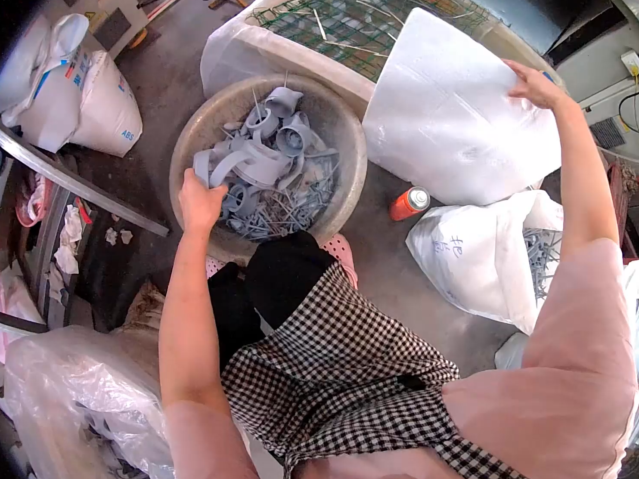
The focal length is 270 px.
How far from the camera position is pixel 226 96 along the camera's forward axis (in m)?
0.691

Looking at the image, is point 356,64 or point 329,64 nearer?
point 329,64

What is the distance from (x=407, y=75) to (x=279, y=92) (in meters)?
0.402

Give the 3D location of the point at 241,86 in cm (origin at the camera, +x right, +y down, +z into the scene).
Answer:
(-25.8, -46.5, 69.2)

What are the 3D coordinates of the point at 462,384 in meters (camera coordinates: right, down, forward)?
(0.161, 0.171, 0.242)

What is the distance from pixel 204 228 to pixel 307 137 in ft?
1.516

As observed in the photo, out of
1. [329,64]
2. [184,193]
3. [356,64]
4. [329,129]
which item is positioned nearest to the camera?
[184,193]

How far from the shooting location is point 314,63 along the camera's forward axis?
1.949 feet

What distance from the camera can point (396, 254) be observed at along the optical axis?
831 millimetres

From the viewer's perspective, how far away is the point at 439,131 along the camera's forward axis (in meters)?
0.522

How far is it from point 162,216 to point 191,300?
29.31 inches

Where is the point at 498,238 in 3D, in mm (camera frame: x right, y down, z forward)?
(301, -6, 376)

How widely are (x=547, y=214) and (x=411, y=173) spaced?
43.7 centimetres

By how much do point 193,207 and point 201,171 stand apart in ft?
0.246

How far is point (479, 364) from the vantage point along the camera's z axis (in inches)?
31.84

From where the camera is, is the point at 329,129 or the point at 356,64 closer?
the point at 356,64

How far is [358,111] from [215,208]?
474 mm

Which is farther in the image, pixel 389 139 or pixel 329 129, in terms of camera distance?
pixel 329 129

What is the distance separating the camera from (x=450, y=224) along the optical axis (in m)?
0.588

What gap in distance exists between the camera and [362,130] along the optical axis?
2.194 feet

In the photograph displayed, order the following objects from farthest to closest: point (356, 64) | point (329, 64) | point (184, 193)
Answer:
1. point (356, 64)
2. point (329, 64)
3. point (184, 193)

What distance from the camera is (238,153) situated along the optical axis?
40.9 centimetres

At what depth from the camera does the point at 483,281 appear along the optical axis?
0.448 metres
